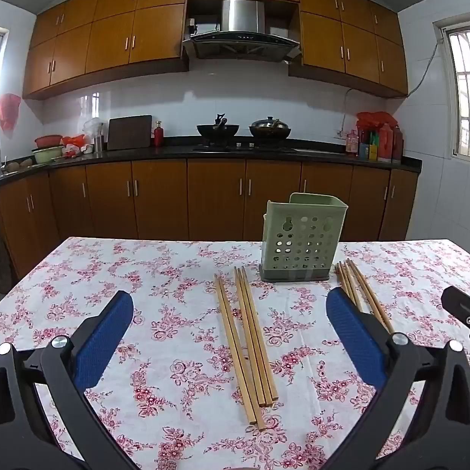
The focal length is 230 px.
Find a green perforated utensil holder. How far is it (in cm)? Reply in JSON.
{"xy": [302, 228], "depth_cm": 35.4}
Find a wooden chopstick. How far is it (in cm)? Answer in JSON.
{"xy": [265, 375], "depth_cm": 21.3}
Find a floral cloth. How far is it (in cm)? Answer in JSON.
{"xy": [166, 397], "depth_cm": 18.2}
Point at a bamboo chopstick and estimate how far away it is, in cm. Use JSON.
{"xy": [238, 365], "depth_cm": 22.7}
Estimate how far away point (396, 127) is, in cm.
161.1
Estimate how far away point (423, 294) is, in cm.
32.2
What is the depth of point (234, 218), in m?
1.587
